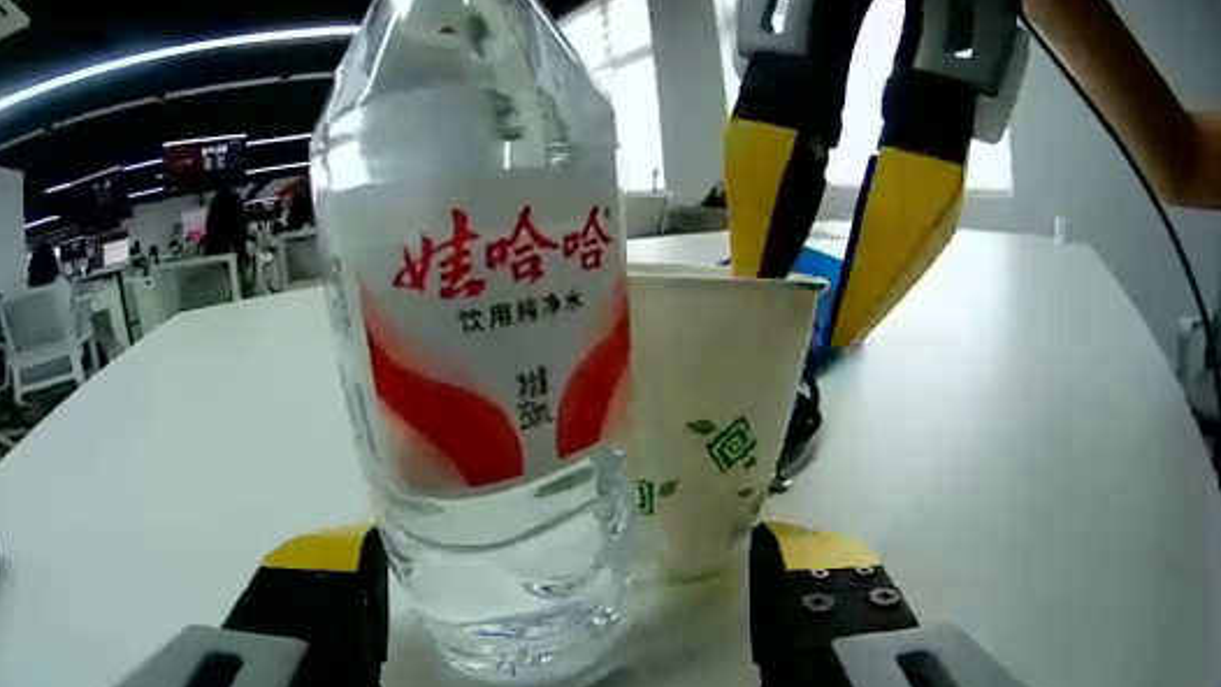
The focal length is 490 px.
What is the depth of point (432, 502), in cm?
7.2
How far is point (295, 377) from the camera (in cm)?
33.9
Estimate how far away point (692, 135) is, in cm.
305.3
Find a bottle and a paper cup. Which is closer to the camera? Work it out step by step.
Bottle: at (463, 145), depth ≈ 6.3 cm
Paper cup: at (720, 342), depth ≈ 11.0 cm
Comparison: 6.3 < 11.0
Answer: bottle
